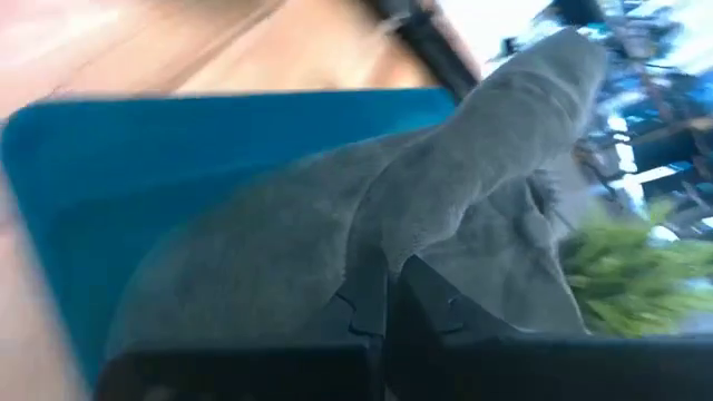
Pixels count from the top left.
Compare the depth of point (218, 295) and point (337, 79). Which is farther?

Point (337, 79)

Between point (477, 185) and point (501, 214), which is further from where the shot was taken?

Point (501, 214)

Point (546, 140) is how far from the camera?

14.0 cm

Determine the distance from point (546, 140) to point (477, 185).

3.6 cm

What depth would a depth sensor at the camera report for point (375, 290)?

7.6 cm

